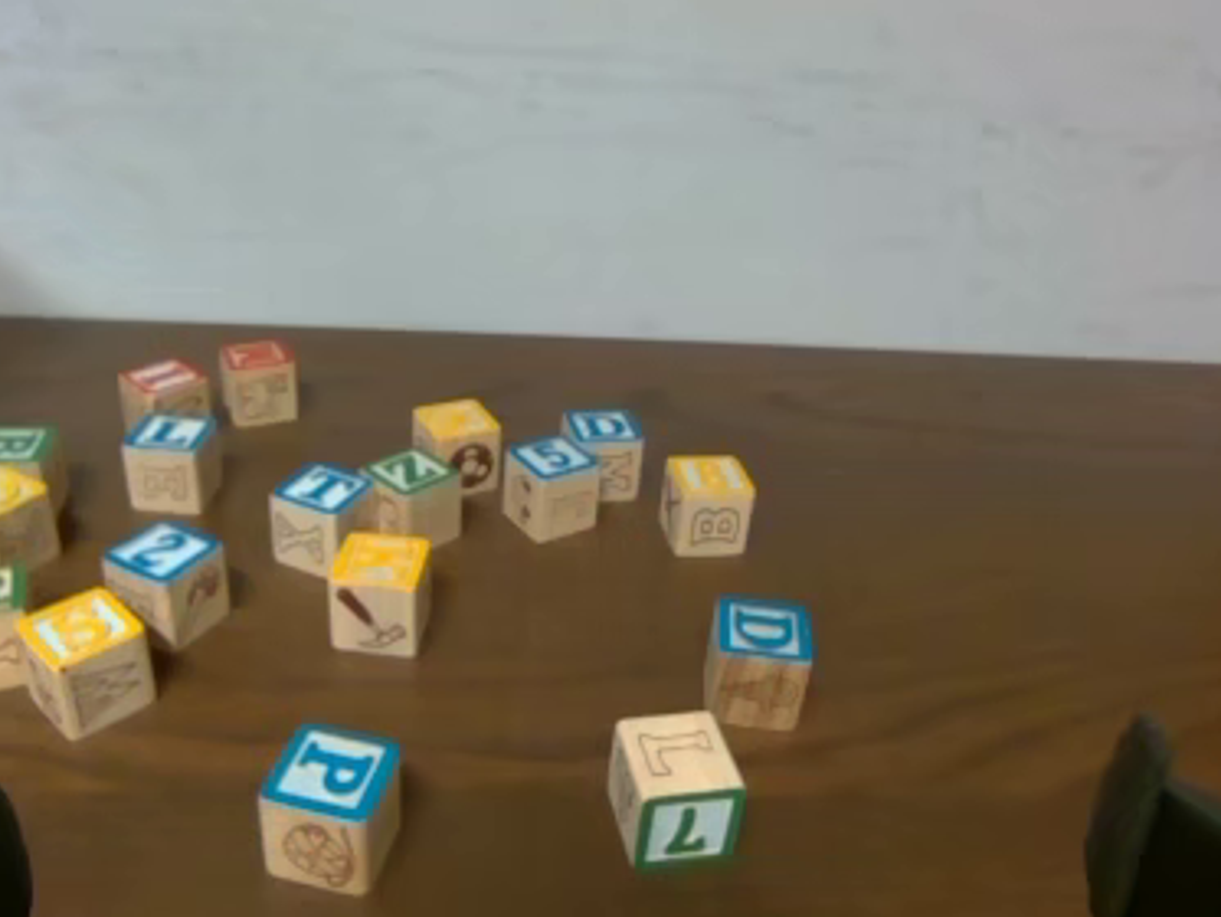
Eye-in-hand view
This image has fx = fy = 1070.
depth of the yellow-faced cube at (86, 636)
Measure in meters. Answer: 0.321 meters.
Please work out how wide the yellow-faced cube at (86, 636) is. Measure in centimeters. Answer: 3.6 centimeters.
